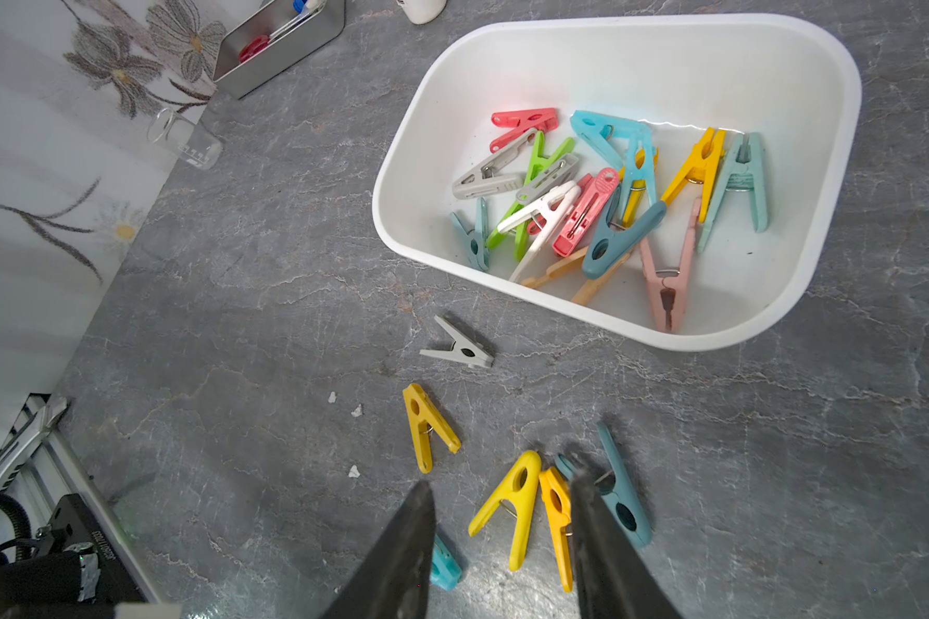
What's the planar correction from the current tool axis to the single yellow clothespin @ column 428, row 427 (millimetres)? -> 48 millimetres to the left, 98 millimetres down.
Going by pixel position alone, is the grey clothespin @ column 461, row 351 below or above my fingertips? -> Above.
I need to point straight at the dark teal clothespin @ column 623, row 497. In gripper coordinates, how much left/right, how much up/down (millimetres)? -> 66 millimetres to the right, 79 millimetres down.
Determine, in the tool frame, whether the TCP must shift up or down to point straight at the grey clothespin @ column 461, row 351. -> Down.
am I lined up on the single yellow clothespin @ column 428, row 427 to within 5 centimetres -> Nope.
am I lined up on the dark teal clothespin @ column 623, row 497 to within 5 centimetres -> Nope.
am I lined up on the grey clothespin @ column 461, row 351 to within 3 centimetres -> Nope.
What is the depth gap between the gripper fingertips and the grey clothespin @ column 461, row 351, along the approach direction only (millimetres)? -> Around 144 millimetres.
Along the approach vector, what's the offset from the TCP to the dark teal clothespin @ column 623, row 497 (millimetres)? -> Around 61 millimetres.
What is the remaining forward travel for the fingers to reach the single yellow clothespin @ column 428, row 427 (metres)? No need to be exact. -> Around 0.12 metres.
